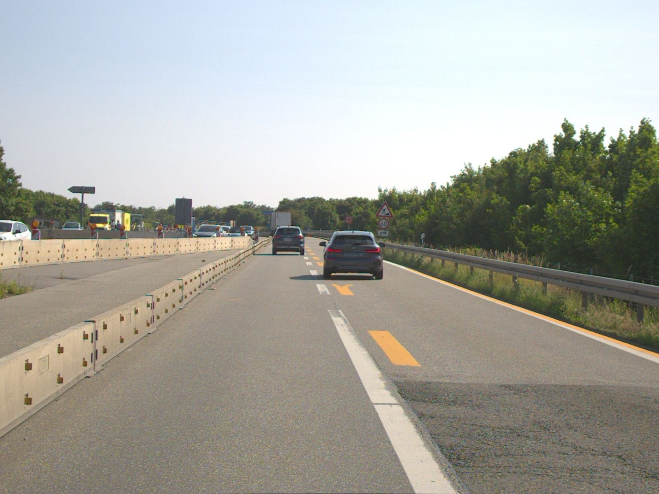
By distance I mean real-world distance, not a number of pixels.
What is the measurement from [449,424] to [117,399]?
3015mm

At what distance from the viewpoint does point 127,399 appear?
12.2m

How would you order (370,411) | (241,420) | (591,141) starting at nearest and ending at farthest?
1. (241,420)
2. (370,411)
3. (591,141)

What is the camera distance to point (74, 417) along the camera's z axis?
432 inches

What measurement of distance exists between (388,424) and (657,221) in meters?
27.1

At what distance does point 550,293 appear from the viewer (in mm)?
29063

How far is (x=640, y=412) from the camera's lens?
12.3 meters

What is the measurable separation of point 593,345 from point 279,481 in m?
11.6

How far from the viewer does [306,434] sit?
10.2m

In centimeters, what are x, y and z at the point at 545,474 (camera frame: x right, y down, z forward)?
(135, 141, 882)

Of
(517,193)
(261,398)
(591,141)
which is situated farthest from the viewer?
(517,193)

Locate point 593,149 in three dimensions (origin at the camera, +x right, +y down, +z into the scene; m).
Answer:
(10.28, -3.76, 54.98)

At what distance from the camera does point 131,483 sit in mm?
8281

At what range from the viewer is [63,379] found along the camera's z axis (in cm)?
1189

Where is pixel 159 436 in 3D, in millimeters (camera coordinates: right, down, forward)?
(-1203, 1339, 9998)

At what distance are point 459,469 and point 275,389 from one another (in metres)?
4.38

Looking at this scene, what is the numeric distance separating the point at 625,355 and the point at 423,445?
864 centimetres

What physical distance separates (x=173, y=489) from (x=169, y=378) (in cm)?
583

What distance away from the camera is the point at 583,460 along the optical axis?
375 inches

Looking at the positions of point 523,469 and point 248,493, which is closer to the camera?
point 248,493

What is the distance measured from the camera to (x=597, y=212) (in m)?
44.7

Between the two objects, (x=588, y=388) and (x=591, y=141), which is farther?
(x=591, y=141)
